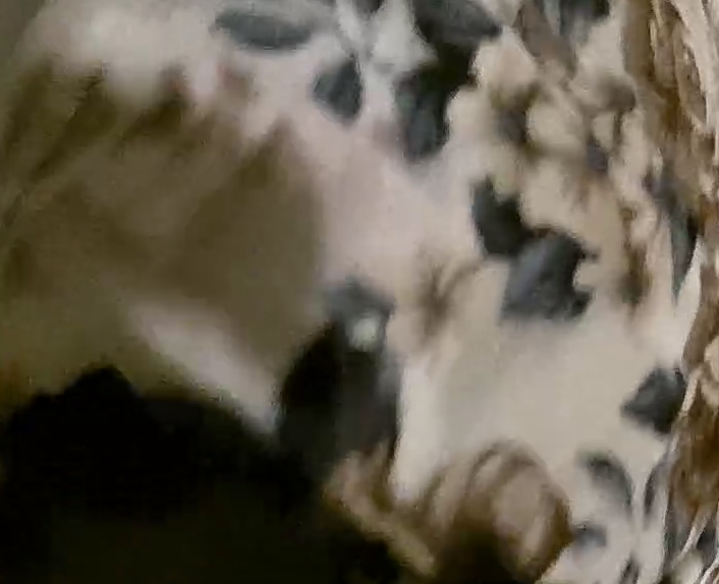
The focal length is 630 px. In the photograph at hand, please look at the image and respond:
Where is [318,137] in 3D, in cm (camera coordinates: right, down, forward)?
(-0.9, -3.5, 13.8)

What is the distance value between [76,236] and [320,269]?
2.07 inches

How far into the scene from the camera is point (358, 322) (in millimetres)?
143

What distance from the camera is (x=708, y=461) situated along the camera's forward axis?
0.825 ft

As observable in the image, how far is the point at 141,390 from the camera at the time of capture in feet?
0.38

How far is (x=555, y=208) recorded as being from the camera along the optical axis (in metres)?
0.18

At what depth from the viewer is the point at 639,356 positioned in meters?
0.20

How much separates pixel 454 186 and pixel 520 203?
0.03 metres

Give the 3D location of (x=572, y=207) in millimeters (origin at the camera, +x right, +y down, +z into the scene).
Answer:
(67, -27, 188)

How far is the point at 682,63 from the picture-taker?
24.6cm

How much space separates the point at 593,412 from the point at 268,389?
113 millimetres

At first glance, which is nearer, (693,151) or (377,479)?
(377,479)

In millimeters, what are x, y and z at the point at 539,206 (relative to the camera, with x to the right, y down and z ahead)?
(54, -26, 179)

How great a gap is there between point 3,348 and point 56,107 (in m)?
0.05

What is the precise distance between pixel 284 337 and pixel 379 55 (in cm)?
7.5

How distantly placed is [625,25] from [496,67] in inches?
3.54

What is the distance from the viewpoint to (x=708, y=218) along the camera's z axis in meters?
0.25

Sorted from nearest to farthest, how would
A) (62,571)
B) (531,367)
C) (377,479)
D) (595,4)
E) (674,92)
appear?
(62,571)
(377,479)
(531,367)
(595,4)
(674,92)

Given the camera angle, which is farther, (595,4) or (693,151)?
(693,151)

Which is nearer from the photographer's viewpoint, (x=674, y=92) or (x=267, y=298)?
(x=267, y=298)

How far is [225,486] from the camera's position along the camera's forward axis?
118 mm

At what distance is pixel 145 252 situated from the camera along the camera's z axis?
0.387ft

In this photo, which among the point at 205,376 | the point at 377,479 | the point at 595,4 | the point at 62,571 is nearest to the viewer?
the point at 62,571
